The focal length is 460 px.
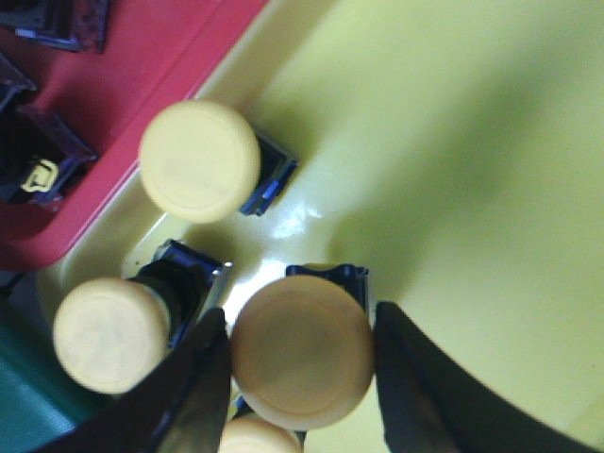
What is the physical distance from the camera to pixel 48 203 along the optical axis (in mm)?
217

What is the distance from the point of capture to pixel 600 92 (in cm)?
19.5

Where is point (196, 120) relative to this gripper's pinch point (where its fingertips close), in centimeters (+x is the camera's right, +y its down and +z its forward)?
(-3.4, -6.1, 2.5)

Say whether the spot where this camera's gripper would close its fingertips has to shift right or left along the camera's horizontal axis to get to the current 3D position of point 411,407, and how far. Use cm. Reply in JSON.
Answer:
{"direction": "right", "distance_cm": 1.7}

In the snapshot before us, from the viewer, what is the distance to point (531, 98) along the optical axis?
19.9 cm

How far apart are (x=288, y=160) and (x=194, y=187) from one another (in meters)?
0.06

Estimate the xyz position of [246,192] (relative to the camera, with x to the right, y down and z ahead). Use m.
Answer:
(-0.016, -0.007, 0.143)

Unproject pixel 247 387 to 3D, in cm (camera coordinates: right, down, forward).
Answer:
(-1.2, 3.9, 10.7)

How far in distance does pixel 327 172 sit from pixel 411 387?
0.459 feet

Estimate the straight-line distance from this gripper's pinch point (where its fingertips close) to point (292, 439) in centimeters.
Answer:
5.1

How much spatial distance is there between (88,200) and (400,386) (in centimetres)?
15.7

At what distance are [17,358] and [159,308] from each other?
61 millimetres

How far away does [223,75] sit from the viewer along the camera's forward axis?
0.625 feet

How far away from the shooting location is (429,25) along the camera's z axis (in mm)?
202

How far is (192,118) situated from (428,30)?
0.12 meters

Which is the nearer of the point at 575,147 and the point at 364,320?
the point at 364,320

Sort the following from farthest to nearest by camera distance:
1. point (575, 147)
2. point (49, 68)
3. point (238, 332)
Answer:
1. point (49, 68)
2. point (575, 147)
3. point (238, 332)

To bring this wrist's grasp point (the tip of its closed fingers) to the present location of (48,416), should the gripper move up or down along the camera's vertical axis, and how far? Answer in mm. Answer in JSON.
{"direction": "down", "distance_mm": 39}

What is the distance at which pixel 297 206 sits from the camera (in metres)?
0.22

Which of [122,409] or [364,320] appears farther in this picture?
[364,320]

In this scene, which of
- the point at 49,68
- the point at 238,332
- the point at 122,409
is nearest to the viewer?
the point at 122,409

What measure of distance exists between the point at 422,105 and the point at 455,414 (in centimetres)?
16.0

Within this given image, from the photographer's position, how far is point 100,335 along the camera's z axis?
0.15 meters

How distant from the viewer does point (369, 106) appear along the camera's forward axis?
0.21 meters

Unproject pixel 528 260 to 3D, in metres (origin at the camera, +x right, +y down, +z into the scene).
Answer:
(0.100, 0.019, 0.204)

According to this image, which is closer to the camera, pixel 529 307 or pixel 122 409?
pixel 122 409

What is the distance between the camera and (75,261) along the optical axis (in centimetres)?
20.5
